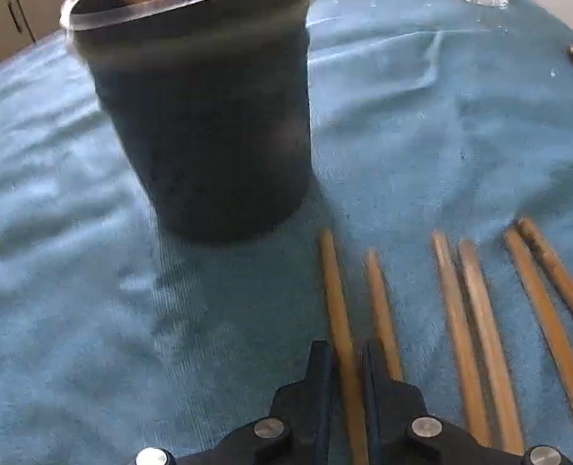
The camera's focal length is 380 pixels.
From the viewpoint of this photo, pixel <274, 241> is 158 millimetres away.
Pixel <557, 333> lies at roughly 116 millimetres from the camera.
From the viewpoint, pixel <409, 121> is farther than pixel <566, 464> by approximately 143 millimetres.
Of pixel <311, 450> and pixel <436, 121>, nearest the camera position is pixel <311, 450>.
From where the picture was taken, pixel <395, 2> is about 297 millimetres away.
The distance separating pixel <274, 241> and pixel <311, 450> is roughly 95 millimetres.
